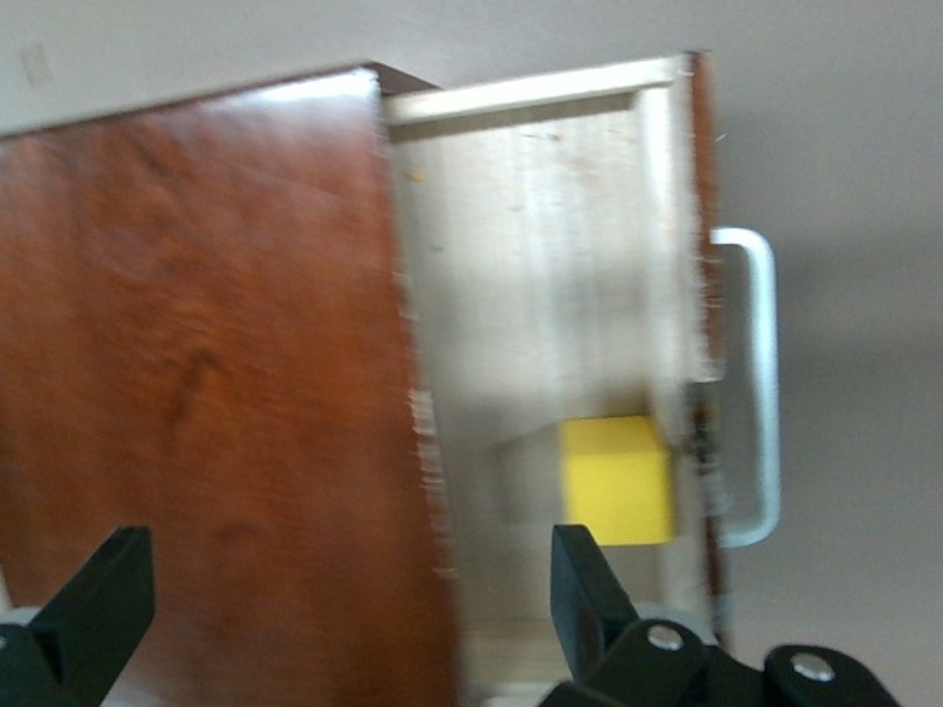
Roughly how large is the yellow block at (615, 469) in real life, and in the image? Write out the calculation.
Real span ≈ 6.4 cm
Edge pixels: (613, 417), (620, 545)
Apparent span = √((620 − 613)² + (545 − 417)²) = 128 px
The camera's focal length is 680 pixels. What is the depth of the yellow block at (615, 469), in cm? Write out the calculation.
Distance = focal length × real span ÷ apparent span = 680 × 6.4 ÷ 128 = 34.0 cm
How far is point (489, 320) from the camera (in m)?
0.374
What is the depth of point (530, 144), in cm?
34.8
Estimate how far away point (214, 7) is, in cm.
49.1
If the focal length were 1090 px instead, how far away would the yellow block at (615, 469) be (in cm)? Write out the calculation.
Distance = focal length × real span ÷ apparent span = 1090 × 6.4 ÷ 128 = 54.5 cm
